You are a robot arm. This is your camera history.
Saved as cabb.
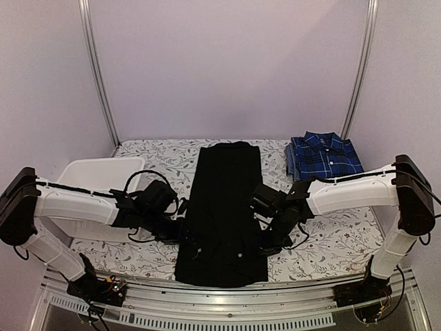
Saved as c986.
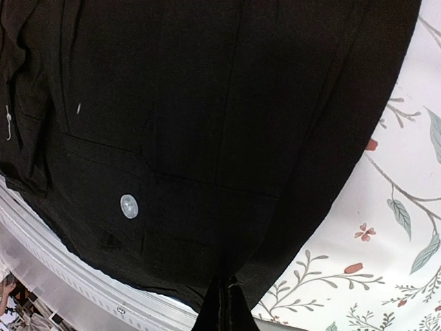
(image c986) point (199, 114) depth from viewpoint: 0.084 m
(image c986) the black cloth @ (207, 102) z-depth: 0.082 m
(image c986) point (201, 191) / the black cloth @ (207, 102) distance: 0.036 m
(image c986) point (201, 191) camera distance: 0.095 m
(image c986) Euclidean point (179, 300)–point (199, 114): 0.137 m
